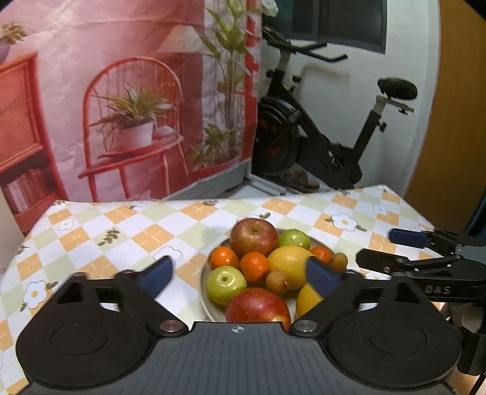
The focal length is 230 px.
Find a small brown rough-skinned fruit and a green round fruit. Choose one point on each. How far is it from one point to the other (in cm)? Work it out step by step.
Small brown rough-skinned fruit: at (275, 281), depth: about 23.4 cm
Green round fruit: at (227, 281), depth: about 24.3 cm
Gap across the image: about 5.3 cm
Depth gap = 24.3 - 23.4 = 0.9 cm
Distance = sqrt(gap across the image^2 + depth gap^2) = sqrt(5.3^2 + 0.9^2) = 5.4 cm
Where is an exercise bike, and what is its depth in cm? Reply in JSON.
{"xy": [279, 147], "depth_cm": 132.8}
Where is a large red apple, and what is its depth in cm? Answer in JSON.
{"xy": [255, 305], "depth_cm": 20.1}
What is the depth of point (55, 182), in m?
0.55
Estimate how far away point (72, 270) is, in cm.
27.9
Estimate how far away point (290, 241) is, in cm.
30.3
